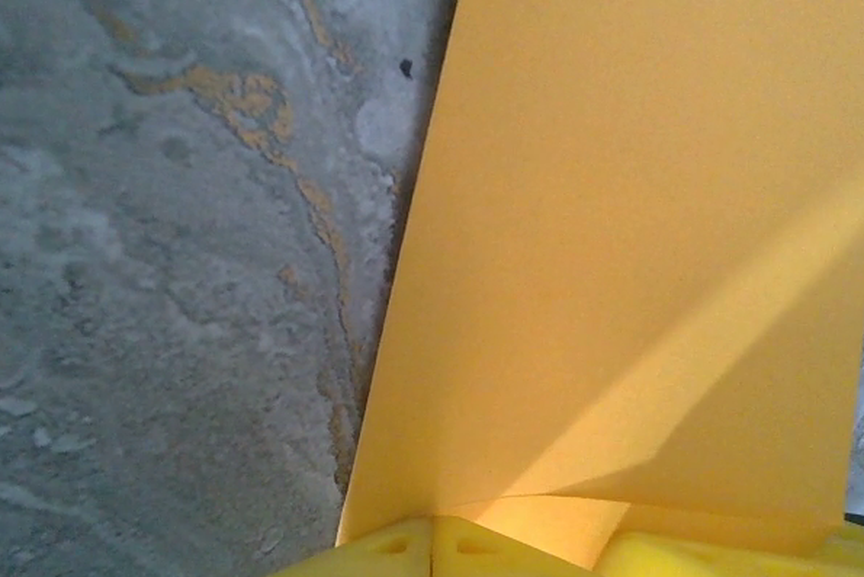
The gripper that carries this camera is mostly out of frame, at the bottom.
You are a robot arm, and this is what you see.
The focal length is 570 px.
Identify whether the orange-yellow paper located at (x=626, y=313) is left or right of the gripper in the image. Should be right.
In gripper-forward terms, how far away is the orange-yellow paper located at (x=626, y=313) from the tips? 2 cm or so.
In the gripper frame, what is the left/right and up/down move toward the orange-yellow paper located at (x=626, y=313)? Move the gripper 3 cm right and 3 cm up.
